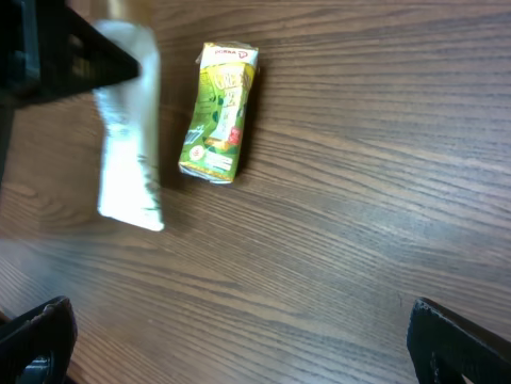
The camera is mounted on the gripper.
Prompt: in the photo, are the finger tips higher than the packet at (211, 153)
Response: no

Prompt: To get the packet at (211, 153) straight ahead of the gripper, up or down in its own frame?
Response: down

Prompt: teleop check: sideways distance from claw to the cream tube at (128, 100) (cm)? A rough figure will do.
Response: left by 10 centimeters

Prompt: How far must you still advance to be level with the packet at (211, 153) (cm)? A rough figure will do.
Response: approximately 24 centimeters

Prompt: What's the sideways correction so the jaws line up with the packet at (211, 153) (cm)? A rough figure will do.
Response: left by 3 centimeters

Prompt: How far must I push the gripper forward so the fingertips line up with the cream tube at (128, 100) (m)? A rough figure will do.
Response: approximately 0.24 meters

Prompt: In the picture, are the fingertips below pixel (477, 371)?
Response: no

